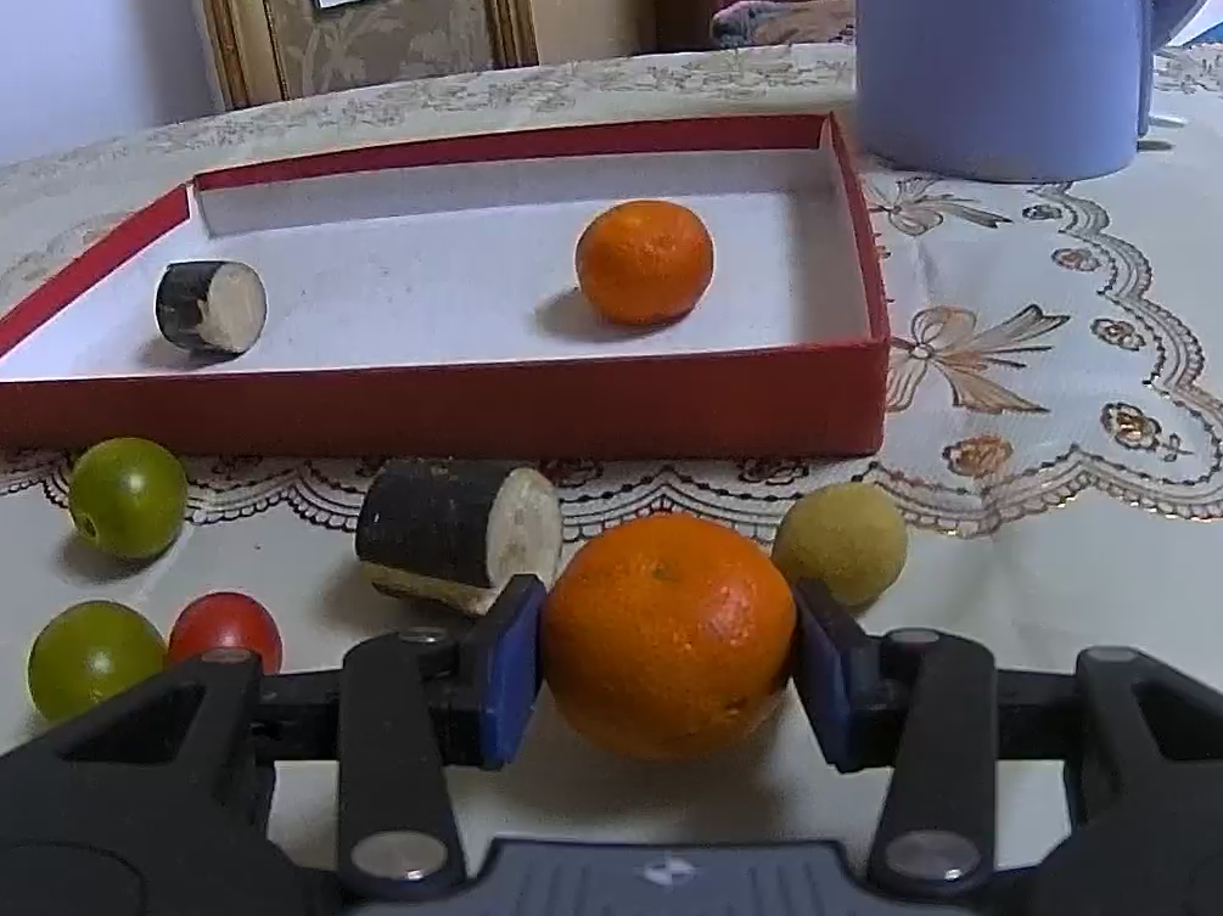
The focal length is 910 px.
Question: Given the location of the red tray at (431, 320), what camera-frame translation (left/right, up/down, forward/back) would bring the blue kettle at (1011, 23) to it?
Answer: Left 23.9 centimeters / down 13.8 centimeters / back 4.8 centimeters

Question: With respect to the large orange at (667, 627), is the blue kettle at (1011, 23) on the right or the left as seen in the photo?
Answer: Right

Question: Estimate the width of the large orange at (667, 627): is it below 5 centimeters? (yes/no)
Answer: Yes

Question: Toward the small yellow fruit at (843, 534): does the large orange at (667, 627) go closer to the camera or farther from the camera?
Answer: Farther

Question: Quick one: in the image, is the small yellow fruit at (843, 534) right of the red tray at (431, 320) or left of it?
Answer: Right

